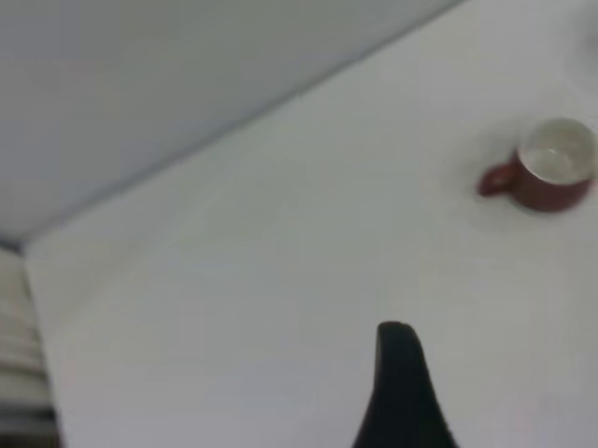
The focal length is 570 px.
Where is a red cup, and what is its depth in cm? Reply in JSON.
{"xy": [547, 176], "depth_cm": 66.6}
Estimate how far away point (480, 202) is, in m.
0.69
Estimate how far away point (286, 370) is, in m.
0.68
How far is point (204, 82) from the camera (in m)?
0.72
